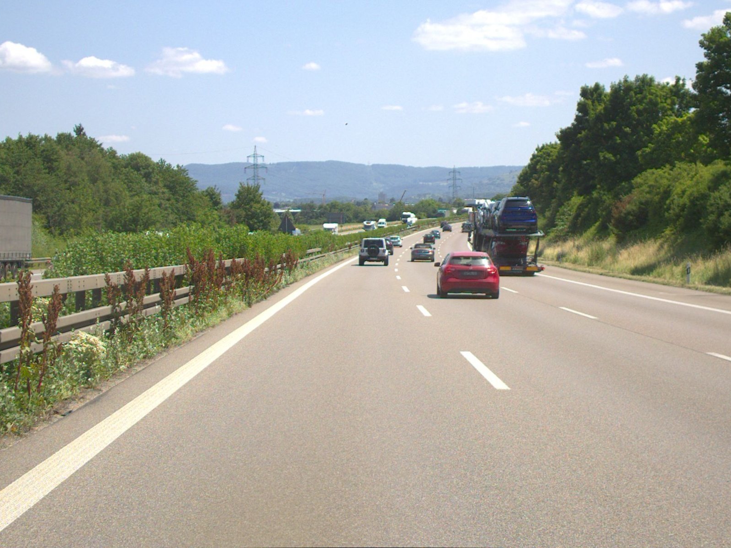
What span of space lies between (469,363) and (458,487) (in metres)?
10.9

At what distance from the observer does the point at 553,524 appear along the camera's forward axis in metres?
8.82

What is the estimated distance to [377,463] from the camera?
37.2 feet

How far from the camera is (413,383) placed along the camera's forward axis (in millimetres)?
17936

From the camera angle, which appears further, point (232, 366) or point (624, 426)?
point (232, 366)

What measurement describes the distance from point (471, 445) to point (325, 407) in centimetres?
306

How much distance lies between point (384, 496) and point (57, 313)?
7799 mm

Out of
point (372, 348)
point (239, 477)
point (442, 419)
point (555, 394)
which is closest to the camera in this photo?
point (239, 477)

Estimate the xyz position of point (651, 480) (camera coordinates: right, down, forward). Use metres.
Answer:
(1.94, 1.39, 10.61)

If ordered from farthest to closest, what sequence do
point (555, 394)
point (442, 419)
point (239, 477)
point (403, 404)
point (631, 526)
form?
point (555, 394) > point (403, 404) > point (442, 419) > point (239, 477) > point (631, 526)

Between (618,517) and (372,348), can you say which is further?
(372,348)

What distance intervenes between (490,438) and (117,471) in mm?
3427

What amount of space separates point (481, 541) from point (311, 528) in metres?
0.99

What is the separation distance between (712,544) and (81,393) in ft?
27.9

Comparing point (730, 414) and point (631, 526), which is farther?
point (730, 414)

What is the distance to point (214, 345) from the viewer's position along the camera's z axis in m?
24.1

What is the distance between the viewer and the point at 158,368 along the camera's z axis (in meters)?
19.9

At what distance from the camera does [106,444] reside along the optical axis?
40.2 feet

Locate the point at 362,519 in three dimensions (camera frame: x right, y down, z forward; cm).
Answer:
(-2, 140, 900)

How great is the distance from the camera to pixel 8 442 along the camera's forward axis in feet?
38.5

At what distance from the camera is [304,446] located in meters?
12.2

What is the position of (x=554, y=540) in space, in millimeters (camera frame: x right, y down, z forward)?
(997, 1403, 8278)

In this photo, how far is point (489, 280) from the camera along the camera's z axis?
45.1 metres
